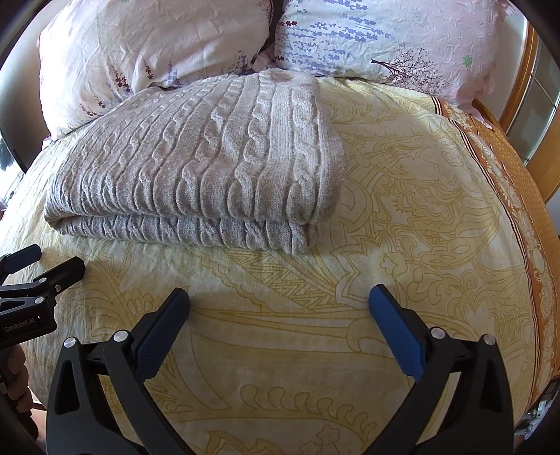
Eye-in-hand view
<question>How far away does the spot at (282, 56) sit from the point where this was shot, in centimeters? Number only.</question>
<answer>27.0</answer>
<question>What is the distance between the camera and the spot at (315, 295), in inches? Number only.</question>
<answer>4.3</answer>
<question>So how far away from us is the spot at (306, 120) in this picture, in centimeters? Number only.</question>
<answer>11.0</answer>
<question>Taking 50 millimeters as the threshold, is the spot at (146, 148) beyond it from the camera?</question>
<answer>yes</answer>
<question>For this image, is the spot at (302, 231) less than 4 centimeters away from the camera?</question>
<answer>no</answer>
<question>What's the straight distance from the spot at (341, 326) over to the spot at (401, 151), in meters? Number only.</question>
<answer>0.176</answer>
